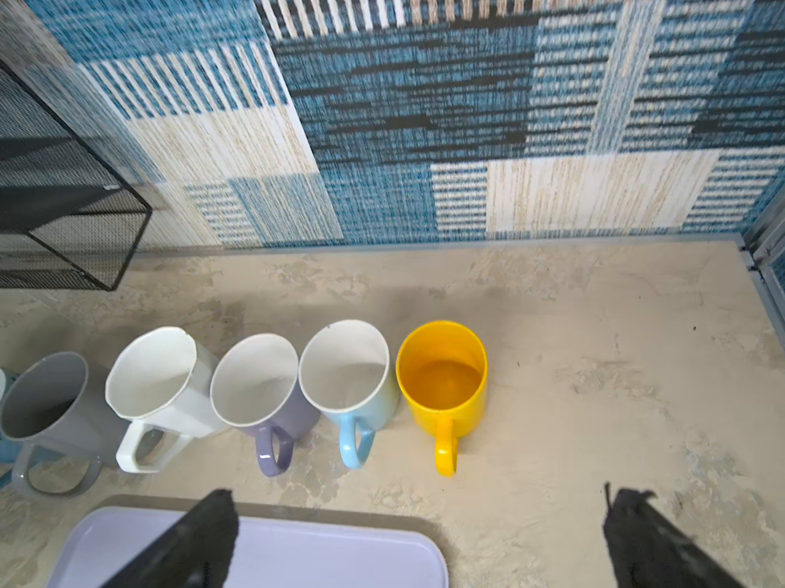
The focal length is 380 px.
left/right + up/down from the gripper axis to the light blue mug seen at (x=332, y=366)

Left 8.7 centimeters, down 14.3 centimeters

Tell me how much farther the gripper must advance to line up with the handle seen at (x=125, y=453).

17.3 centimeters

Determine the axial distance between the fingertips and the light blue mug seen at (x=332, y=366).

25.6 centimeters

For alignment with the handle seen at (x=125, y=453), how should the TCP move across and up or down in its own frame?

Left 24.7 centimeters, down 16.5 centimeters

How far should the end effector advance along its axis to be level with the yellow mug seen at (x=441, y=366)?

28.4 centimeters

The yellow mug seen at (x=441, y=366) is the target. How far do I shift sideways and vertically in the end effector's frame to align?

Right 2.5 centimeters, down 16.4 centimeters

